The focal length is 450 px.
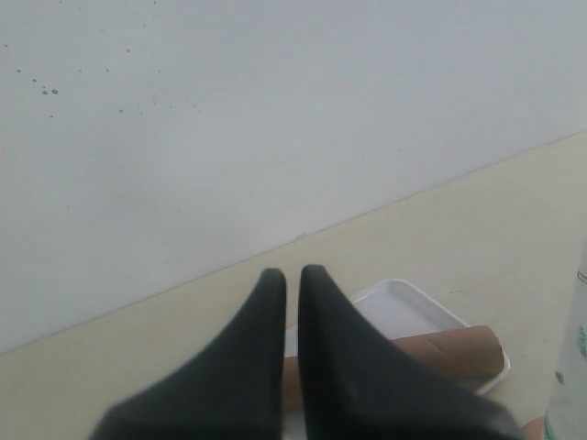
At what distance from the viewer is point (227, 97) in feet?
2.00

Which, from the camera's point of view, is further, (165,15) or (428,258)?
(428,258)

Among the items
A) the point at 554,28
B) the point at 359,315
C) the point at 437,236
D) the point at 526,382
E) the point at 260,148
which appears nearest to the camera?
the point at 359,315

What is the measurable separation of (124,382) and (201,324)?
115 millimetres

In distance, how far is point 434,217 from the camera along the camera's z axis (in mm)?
765

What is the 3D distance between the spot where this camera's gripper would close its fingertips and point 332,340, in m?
0.04

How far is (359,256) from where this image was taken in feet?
2.29

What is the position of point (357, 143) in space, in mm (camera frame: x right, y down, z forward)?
(107, -92, 737)

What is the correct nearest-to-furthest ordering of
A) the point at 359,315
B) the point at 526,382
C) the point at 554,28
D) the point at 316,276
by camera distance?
the point at 359,315
the point at 316,276
the point at 526,382
the point at 554,28

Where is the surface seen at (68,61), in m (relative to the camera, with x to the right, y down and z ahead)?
(-0.251, -0.155, 0.512)

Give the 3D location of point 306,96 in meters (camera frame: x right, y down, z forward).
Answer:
(0.022, -0.151, 0.662)

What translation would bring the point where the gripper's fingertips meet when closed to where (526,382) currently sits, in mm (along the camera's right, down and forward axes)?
(242, 158, 354)

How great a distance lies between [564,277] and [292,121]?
426 mm

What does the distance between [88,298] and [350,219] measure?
0.43m

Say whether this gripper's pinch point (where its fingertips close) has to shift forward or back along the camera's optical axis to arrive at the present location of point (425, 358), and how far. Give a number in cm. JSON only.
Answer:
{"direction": "forward", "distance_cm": 35.4}

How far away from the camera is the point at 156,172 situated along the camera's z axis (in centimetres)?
60.7

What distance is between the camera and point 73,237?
592 mm

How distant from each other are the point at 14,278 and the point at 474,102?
77.2 centimetres

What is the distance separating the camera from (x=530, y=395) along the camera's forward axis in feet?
1.51

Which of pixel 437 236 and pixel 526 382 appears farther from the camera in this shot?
pixel 437 236

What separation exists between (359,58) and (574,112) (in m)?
0.57

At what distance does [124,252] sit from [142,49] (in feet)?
0.90

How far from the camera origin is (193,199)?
2.121 ft

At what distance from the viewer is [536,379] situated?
475mm

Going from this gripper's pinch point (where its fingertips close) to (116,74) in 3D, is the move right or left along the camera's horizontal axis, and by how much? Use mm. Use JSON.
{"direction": "left", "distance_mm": 210}

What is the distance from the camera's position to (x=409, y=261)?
2.204ft

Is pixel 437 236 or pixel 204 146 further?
pixel 437 236
